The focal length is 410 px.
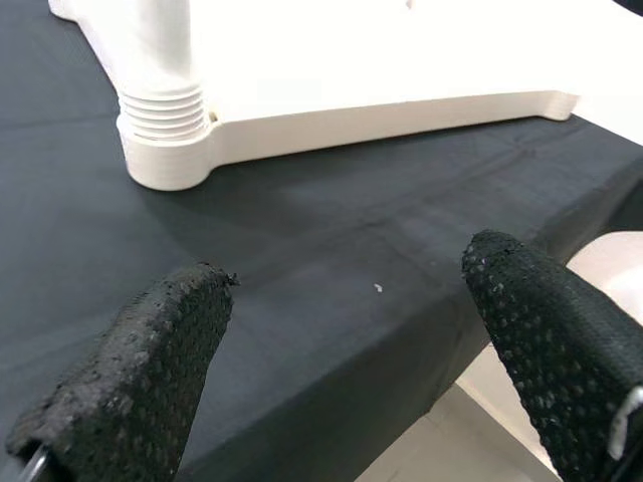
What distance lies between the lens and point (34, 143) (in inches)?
10.70

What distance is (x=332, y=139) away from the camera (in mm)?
335

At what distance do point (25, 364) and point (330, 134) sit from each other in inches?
9.79

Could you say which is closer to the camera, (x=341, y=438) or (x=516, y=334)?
(x=516, y=334)

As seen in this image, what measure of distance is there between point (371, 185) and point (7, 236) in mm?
232

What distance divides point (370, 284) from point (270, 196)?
3.73 inches

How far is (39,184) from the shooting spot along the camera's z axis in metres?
0.245

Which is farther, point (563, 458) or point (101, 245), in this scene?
point (101, 245)

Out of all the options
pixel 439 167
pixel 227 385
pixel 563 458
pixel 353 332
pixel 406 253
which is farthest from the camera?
pixel 439 167

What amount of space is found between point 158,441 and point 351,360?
5.77 inches

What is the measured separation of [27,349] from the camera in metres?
0.173

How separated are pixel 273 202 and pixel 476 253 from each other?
0.195 meters

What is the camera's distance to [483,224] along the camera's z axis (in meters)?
0.308

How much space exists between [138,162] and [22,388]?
0.141 meters

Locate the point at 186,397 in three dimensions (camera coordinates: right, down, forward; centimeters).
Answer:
(-2.6, 2.8, 7.4)

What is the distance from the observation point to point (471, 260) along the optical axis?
100 mm

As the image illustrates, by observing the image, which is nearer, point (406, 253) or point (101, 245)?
point (101, 245)

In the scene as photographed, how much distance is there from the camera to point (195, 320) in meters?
0.080

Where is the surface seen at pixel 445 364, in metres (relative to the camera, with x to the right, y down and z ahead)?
(0.085, 0.088, 0.292)

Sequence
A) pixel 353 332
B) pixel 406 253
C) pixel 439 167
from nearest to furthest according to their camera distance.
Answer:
pixel 353 332
pixel 406 253
pixel 439 167

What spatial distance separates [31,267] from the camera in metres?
0.203

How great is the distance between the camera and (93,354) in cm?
6.1

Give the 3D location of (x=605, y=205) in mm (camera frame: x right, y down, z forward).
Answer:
(293, -38, 427)
